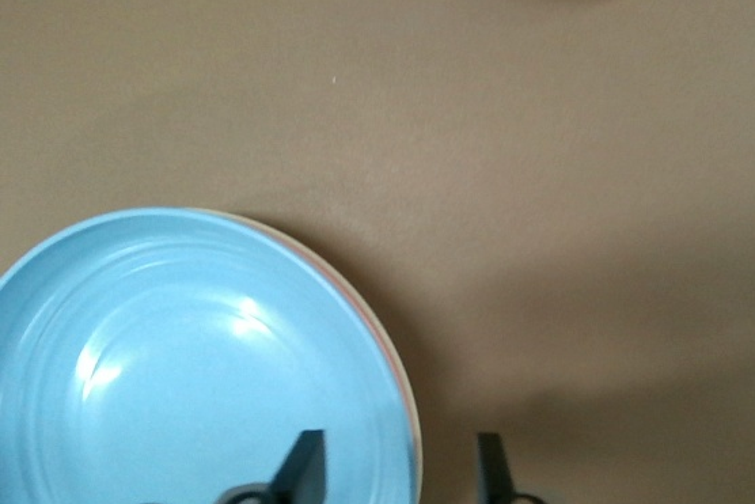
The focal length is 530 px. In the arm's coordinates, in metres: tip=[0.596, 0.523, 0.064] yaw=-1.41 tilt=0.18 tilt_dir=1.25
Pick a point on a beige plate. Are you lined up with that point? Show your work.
Beige plate: pixel (412, 412)
Where the gripper would land: (422, 428)
Error right in the picture ≈ -0.004 m
Error up in the picture ≈ 0.006 m
Picture right, in the arm's axes = (cos(yaw), sin(yaw)) = (cos(-1.41), sin(-1.41)) = (0.160, -0.987)
Picture up, in the arm's axes = (-sin(yaw), cos(yaw)) = (0.987, 0.160)
Move = error right · picture right + error up · picture up = -0.004 · (0.160, -0.987) + 0.006 · (0.987, 0.160) = (0.005, 0.005) m
New position = tip + move = (0.596, 0.523) + (0.005, 0.005) = (0.601, 0.528) m
Length of the move = √(0.005² + 0.005²) = 0.007 m
Lined up (within 0.02 m)? 0.007 < 0.02, so yes
